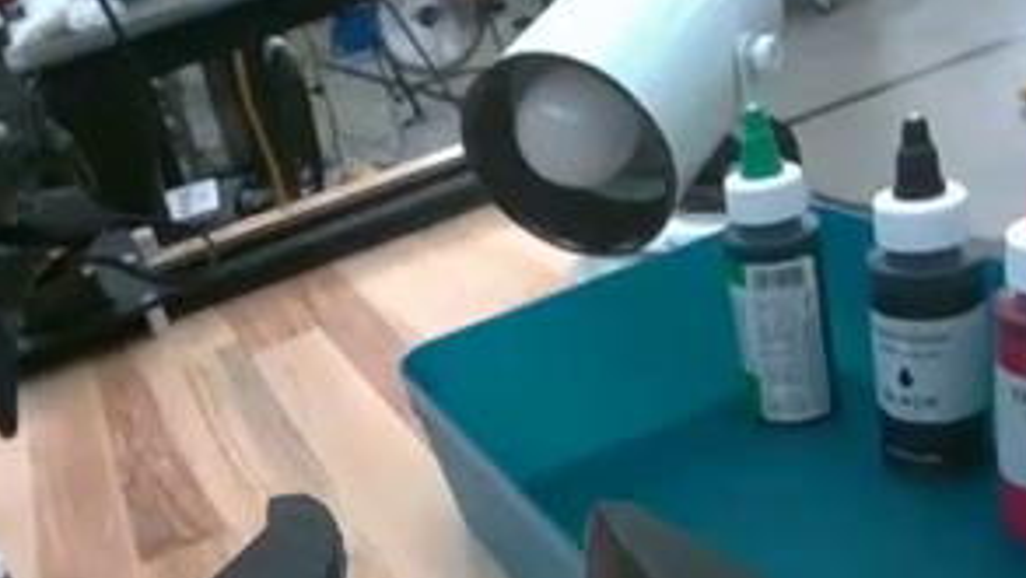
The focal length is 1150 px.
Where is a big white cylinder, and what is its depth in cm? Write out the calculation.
Position in the image: (607, 99)
Endpoints: (550, 7), (708, 151)
Span in pixels = sqrt((708 - 550)^2 + (151 - 7)^2) = 214 px
Real span: about 9.6 cm
Depth = focal length * real span / span in pixels = 1150 * 9.6 / 214 = 51.6 cm
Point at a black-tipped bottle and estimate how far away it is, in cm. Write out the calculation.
Position in the image: (926, 317)
Endpoints: (923, 120), (937, 466)
Span in pixels = sqrt((937 - 923)^2 + (466 - 120)^2) = 346 px
Real span: about 11.4 cm
Depth = focal length * real span / span in pixels = 1150 * 11.4 / 346 = 37.9 cm
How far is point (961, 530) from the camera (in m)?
0.359
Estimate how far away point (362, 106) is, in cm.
456.5
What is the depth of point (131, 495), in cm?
53.7
